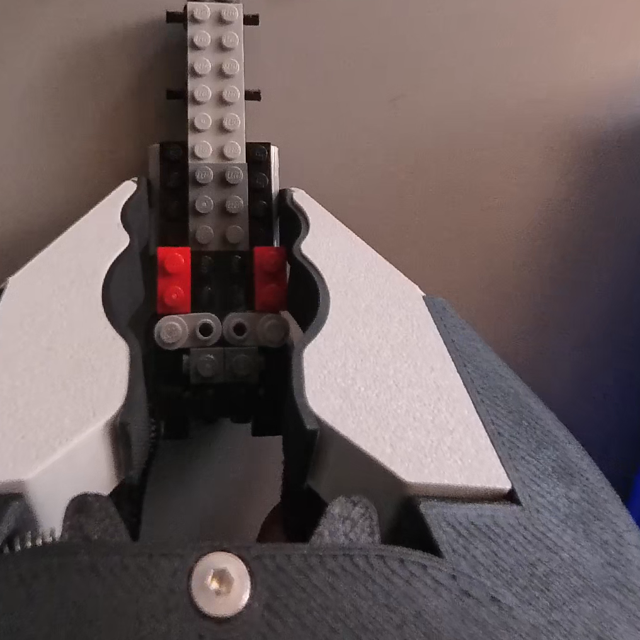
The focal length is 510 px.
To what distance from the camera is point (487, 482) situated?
0.07 m

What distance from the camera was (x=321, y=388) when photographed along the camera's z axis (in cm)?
8.0

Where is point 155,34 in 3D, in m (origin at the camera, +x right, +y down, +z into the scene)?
(-0.052, -0.090, 0.141)

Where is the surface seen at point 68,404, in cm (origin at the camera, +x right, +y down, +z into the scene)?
(-3.6, 1.2, 6.9)

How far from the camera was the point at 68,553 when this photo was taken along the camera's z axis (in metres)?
0.05

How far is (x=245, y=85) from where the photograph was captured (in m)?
0.15

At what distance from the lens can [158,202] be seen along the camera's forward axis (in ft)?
0.44

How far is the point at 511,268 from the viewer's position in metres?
0.17

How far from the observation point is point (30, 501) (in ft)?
0.20

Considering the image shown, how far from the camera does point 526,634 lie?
0.06 m

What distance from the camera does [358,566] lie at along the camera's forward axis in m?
0.06

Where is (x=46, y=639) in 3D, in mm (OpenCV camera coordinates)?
(-26, 29, 48)
